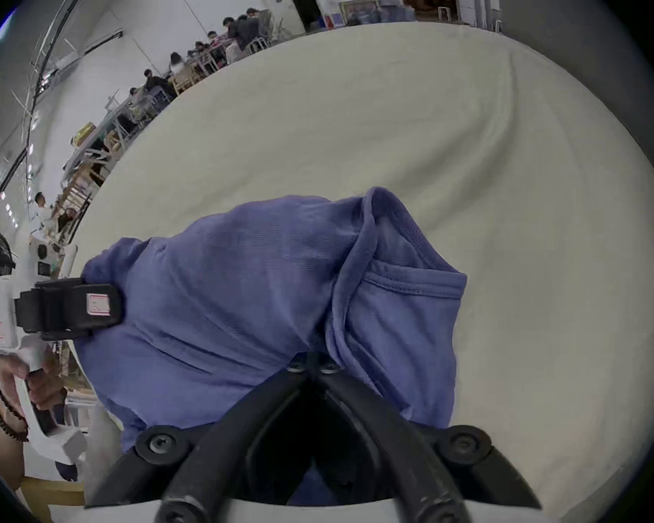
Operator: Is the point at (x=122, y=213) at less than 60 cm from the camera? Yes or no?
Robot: yes
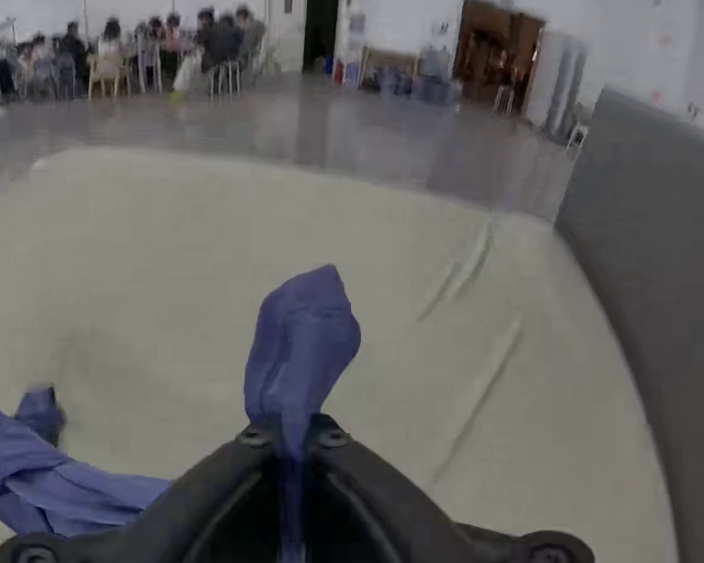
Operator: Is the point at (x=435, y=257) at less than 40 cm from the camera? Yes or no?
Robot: no
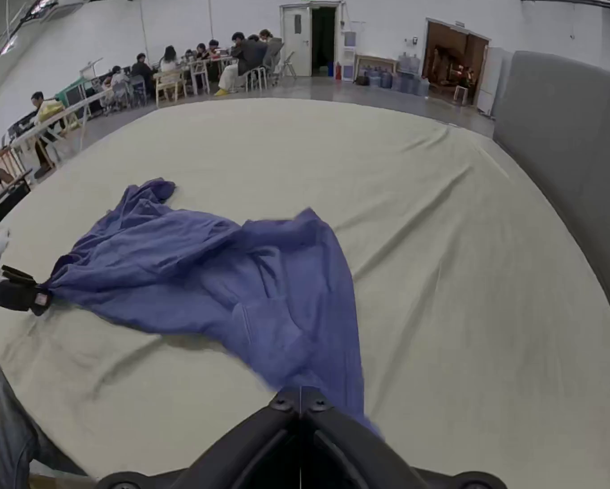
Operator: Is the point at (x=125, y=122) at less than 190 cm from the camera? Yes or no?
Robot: no
